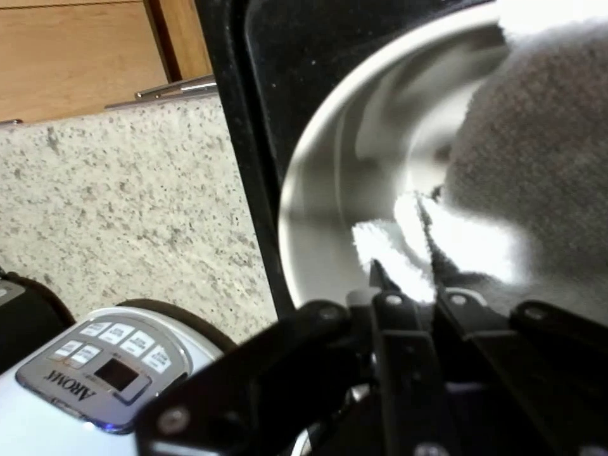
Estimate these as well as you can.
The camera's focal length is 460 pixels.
(1) I need to know if point (532, 306) is closer than 20cm to the camera.
Solution: yes
(2) In the actual world, point (73, 242) is how far from point (182, 200) in centimeters?
Solution: roughly 17.5cm
(3) Is the separation between point (47, 47) and the camera under 70cm?
Solution: no
(4) So how far away from us is point (182, 200) in this picture in centimeters?
Solution: roughly 37.7cm
(5) Determine whether point (73, 242) or point (57, 313) is closer to the camera.
Solution: point (73, 242)
